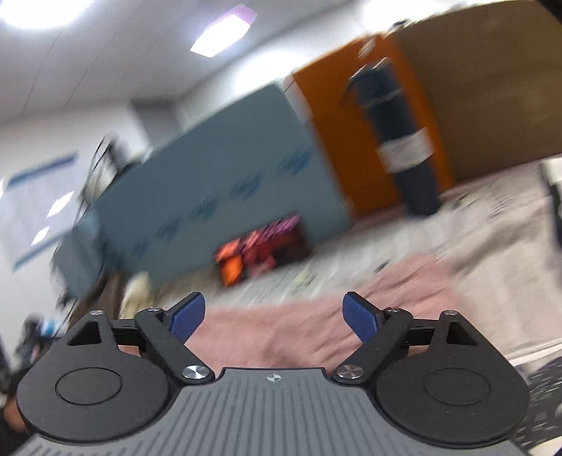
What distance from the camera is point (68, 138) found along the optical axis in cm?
205.5

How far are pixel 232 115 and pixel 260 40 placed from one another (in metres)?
3.936

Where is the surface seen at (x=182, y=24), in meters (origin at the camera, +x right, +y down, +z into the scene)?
(-0.940, -2.160, 1.946)

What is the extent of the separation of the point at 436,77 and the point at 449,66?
3.3cm

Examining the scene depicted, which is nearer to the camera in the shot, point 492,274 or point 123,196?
point 492,274

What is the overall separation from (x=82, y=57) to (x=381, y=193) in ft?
8.825

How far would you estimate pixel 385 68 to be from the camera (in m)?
0.264

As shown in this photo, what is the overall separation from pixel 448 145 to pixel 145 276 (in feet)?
1.915

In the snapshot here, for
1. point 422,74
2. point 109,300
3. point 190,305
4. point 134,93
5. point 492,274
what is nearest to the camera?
point 190,305

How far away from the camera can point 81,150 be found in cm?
218.3

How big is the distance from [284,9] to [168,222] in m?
3.554

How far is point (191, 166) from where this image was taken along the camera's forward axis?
0.408 metres

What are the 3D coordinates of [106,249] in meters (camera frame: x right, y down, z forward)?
(-0.407, 0.040, 0.547)

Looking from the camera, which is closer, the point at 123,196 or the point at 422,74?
the point at 422,74

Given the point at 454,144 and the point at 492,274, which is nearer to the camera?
the point at 492,274

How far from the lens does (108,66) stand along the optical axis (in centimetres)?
192.0

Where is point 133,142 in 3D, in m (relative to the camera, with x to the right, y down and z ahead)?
(-1.811, -1.181, 2.910)

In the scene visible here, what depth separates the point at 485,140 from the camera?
0.297 metres

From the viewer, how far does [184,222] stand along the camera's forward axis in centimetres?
44.2

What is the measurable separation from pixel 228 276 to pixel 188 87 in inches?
170.71

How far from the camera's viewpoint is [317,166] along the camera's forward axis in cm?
38.8

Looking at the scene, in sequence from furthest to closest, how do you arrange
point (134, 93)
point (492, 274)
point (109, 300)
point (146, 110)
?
point (146, 110) → point (134, 93) → point (109, 300) → point (492, 274)

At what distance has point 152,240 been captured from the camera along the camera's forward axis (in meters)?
0.463
